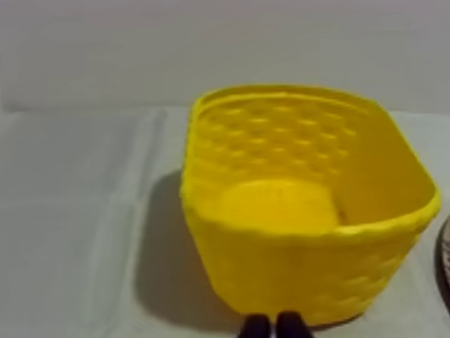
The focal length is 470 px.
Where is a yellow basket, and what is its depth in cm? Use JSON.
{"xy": [310, 197], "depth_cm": 51.2}
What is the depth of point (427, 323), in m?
0.388
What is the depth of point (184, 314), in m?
0.382
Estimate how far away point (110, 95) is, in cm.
65.6
